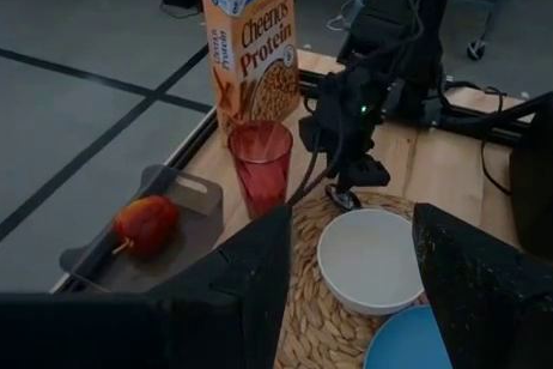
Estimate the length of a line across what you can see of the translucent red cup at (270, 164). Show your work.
Actual size ≈ 7.6 cm
Edges: (237, 174), (289, 159)
Apparent size = √((289 − 237)² + (174 − 159)²) = 54 px
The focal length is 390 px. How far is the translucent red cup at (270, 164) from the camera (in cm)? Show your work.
Depth = focal length × actual size / apparent size = 390 × 7.6 / 54 = 54.9 cm
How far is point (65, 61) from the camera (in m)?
2.54
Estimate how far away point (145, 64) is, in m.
2.57
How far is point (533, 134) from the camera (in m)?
0.67
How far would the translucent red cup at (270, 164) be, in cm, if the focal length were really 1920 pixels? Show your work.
Depth = focal length × actual size / apparent size = 1920 × 7.6 / 54 = 270.2 cm
